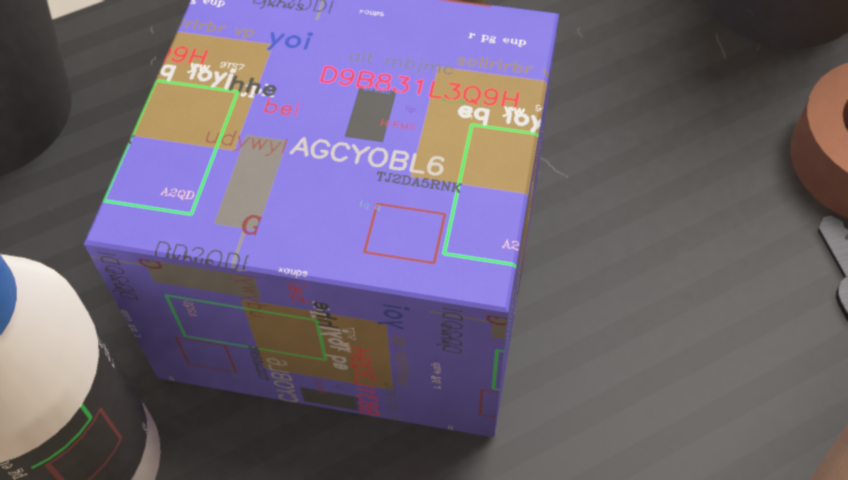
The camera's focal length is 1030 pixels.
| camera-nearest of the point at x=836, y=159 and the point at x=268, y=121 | The point at x=268, y=121. |
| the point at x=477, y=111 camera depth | 0.25 m. |
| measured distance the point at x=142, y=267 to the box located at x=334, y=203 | 0.05 m. |
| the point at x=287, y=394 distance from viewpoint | 0.29 m. |
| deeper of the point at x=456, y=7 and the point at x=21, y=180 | The point at x=21, y=180. |
